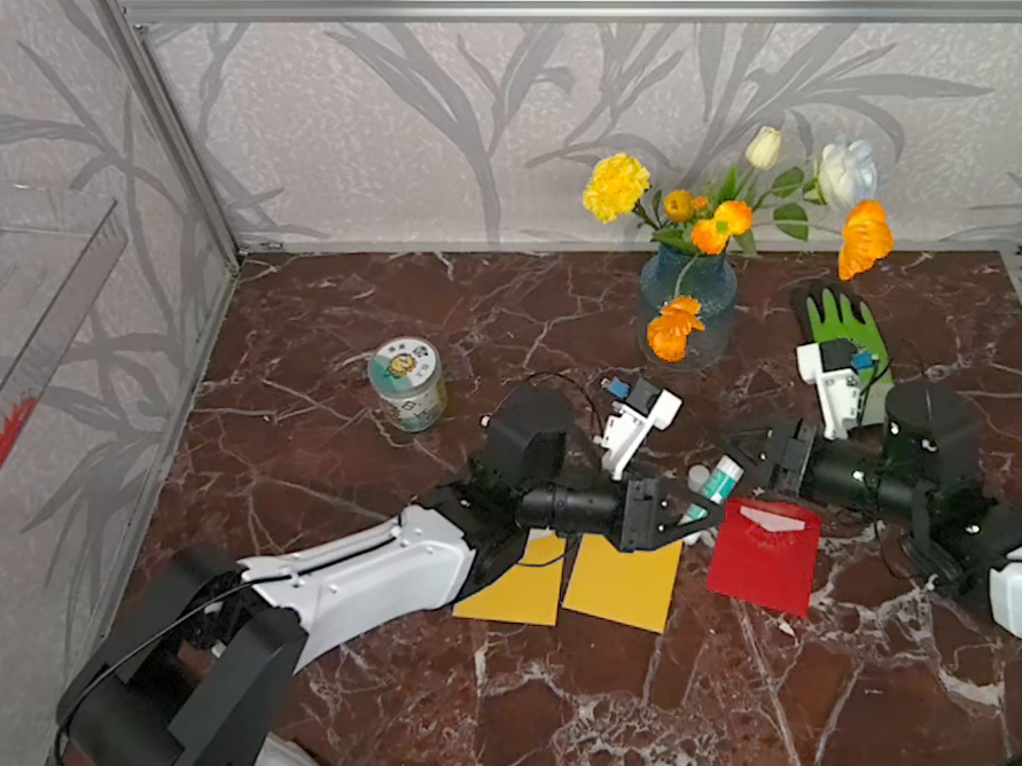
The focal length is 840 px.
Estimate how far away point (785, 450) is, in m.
0.708
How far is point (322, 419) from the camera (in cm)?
105.8
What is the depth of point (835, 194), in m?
0.835
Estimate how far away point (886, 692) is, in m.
0.843
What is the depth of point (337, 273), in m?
1.212
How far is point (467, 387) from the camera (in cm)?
108.3
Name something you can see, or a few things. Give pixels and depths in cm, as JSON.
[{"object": "blue textured glass vase", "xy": [709, 279], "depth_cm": 101.4}, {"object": "artificial flower bouquet", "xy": [842, 194], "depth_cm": 83.2}]
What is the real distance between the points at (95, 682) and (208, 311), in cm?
84.8
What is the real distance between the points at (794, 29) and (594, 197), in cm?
34.9
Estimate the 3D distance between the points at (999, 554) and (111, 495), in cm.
94.5
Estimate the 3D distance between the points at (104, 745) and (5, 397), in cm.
31.3
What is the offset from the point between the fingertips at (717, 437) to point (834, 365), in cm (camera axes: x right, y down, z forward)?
9.8, -7.0, -4.1
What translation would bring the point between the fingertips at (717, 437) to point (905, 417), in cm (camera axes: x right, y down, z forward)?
12.0, -3.6, -15.4
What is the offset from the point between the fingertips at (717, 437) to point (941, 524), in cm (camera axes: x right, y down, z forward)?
15.4, 4.9, -13.8
